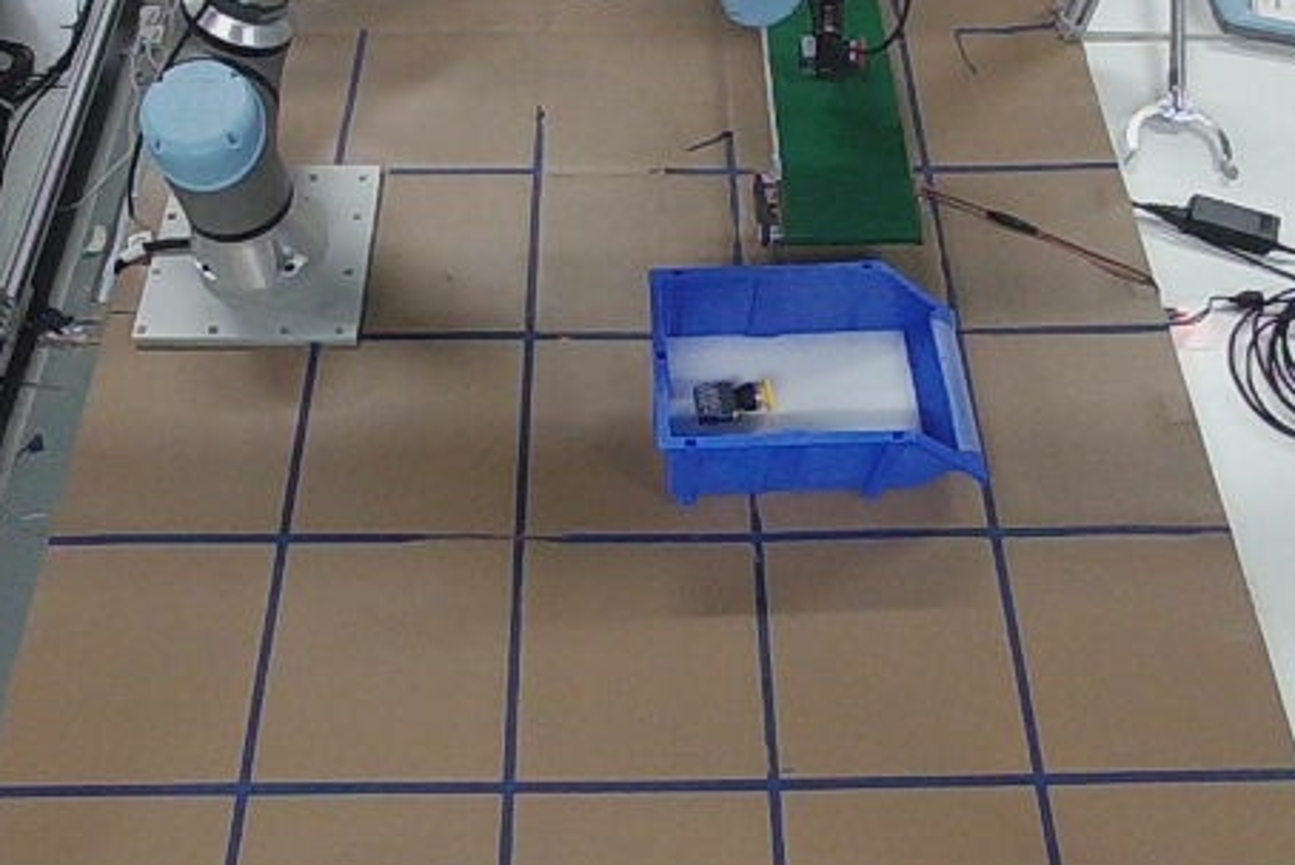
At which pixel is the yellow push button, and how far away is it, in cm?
(714, 401), 107.3 cm
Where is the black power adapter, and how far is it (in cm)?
(1247, 226), 131.5 cm
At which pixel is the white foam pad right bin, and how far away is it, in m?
(825, 383), 1.112 m
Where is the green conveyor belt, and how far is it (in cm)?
(842, 144), 123.3 cm
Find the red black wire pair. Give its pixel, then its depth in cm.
(988, 212), 126.0 cm
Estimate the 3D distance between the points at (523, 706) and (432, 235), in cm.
56.8
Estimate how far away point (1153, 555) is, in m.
1.042
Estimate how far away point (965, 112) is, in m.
1.342
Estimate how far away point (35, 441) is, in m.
2.016
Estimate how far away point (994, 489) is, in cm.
108.3
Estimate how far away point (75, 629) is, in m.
1.018
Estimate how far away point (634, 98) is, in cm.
135.9
